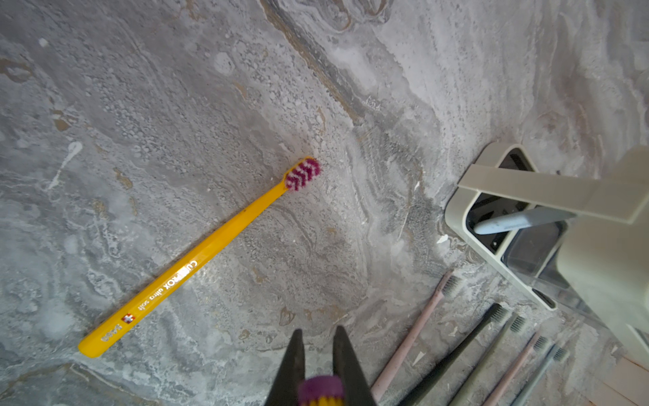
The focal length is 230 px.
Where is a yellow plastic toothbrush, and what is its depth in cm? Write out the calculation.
Position in the image: (189, 260)
Edges: (83, 354), (316, 160)
Size in pixels = √((316 - 83)² + (354 - 160)²) = 303 px
Real size ≈ 17.5 cm
Distance = focal length · real size / size in pixels = 230 · 17.5 / 303 = 13.3 cm
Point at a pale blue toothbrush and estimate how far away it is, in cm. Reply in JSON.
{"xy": [520, 222], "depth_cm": 16.7}
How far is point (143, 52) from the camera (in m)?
0.11
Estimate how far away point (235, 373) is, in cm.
18.0
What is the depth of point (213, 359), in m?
0.17
